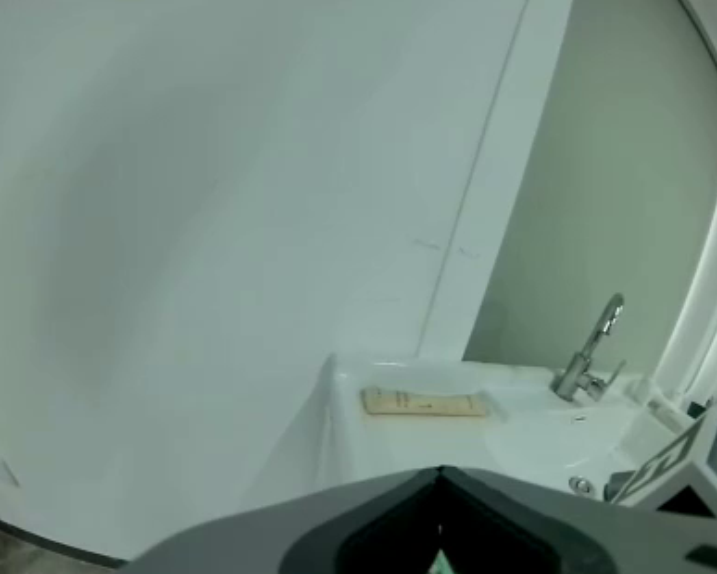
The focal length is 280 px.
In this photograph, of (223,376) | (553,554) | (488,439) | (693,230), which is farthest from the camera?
(693,230)

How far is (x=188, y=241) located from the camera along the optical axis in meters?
0.365

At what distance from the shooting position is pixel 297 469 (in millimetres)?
468

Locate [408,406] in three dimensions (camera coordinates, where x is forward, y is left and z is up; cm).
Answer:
(36.8, -6.5, -16.9)

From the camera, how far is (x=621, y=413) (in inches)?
17.36

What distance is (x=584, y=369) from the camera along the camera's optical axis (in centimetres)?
42.9

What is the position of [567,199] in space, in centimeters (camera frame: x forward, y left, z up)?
(61.1, -54.0, 26.3)

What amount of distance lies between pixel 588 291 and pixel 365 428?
0.833 m

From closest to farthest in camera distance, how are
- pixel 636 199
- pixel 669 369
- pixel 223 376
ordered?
pixel 223 376
pixel 636 199
pixel 669 369

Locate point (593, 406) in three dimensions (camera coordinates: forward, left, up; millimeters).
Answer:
(430, -504, -254)

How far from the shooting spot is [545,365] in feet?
2.459

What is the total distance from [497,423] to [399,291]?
267 millimetres

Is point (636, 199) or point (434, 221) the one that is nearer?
point (434, 221)

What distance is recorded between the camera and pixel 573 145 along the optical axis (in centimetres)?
57.2

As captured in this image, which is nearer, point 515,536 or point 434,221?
point 515,536

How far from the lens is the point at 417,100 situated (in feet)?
1.165

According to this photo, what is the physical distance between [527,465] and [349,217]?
1.696 feet

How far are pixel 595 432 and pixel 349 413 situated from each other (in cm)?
56.7

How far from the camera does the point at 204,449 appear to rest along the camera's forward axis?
0.434 meters

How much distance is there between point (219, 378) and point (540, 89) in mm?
679

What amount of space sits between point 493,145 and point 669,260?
3.838 ft

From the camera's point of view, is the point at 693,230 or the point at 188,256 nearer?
the point at 188,256

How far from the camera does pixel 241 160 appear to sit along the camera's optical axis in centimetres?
35.1
